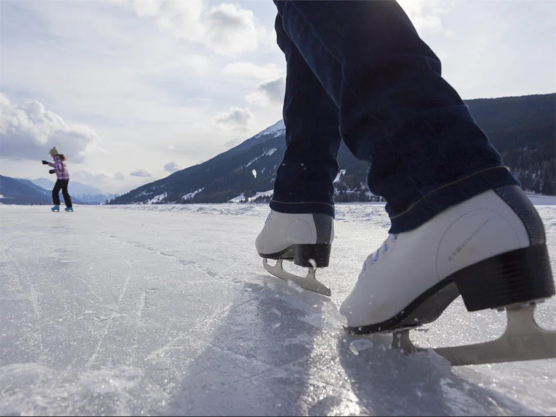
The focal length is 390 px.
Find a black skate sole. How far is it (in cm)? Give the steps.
Location: (304, 255)
Endpoints: (258, 255), (329, 255)
Span in the image = 329 − 258 = 71 px
True span ≈ 19.2 cm
Distance = focal length × true span ÷ span in the image = 390 × 19.2 ÷ 71 = 105.5 cm
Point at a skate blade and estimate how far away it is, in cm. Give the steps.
Location: (296, 279)
Endpoints: (262, 263), (331, 293)
Span in the image = √((331 − 262)² + (293 − 263)²) = 75 px
True span ≈ 20.1 cm
Distance = focal length × true span ÷ span in the image = 390 × 20.1 ÷ 75 = 104.5 cm
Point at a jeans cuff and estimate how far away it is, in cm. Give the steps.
Location: (450, 197)
Endpoints: (388, 231), (509, 170)
Span in the image = √((509 − 388)² + (231 − 170)²) = 136 px
True span ≈ 22.2 cm
Distance = focal length × true span ÷ span in the image = 390 × 22.2 ÷ 136 = 63.7 cm
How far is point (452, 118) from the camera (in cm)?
67.2
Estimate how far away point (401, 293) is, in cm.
67.7
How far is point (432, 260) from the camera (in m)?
0.66
